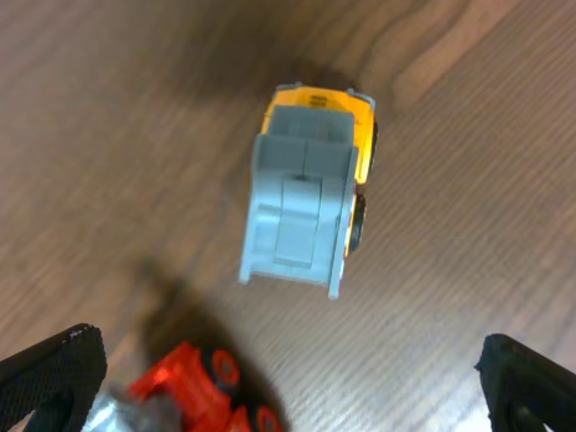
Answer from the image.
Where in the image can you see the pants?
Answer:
The camera can't see the pants from here.
